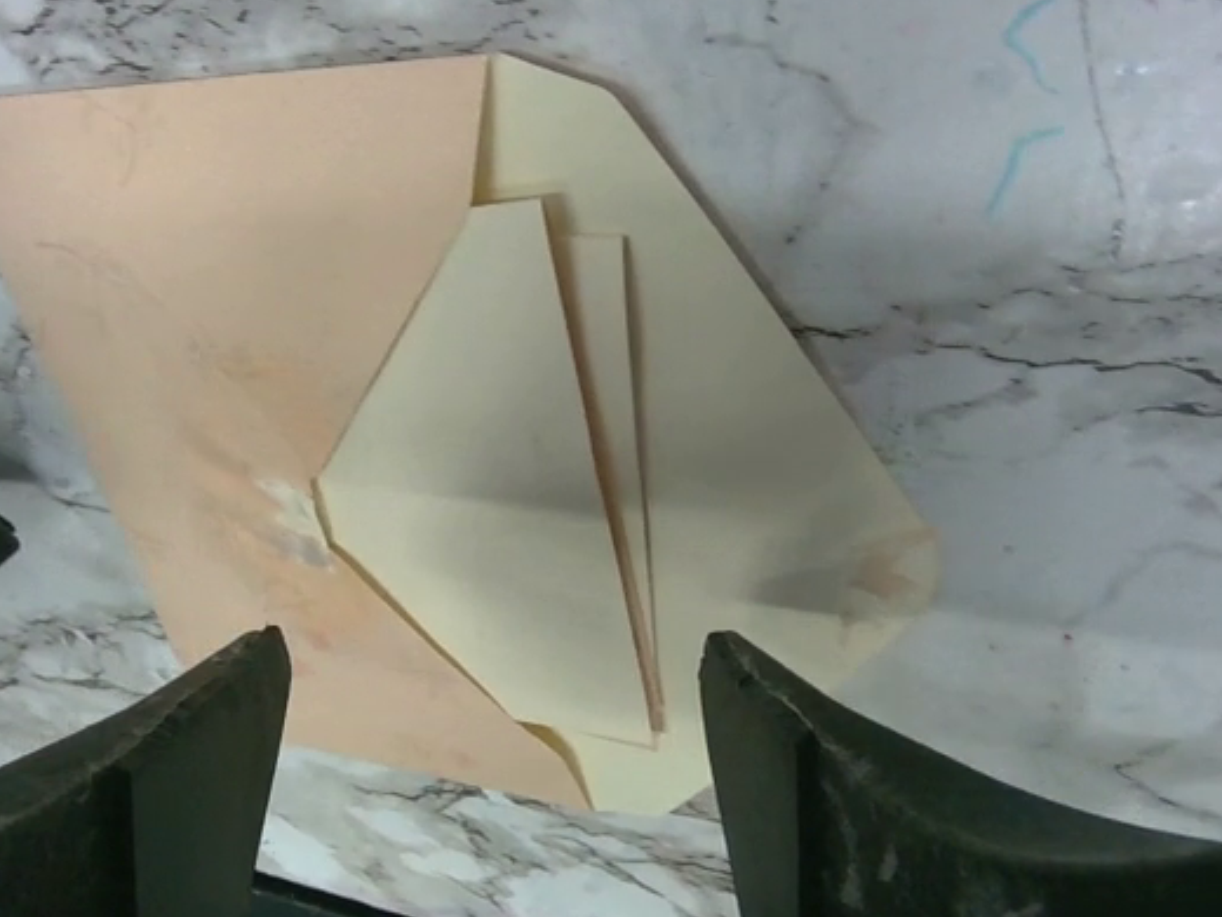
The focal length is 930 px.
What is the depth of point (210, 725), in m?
0.115
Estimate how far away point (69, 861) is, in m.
0.080
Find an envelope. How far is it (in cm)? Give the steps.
Location: (215, 316)
Edge pixels: (194, 80), (694, 791)
Size in the image = √((694 − 194)² + (791 − 80)²) = 869 px
Physical size ≈ 16.6 cm
Depth = focal length × physical size ÷ size in the image = 930 × 16.6 ÷ 869 = 17.8 cm
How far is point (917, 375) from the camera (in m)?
0.131
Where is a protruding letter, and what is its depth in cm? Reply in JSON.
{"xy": [473, 516], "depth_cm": 17.5}
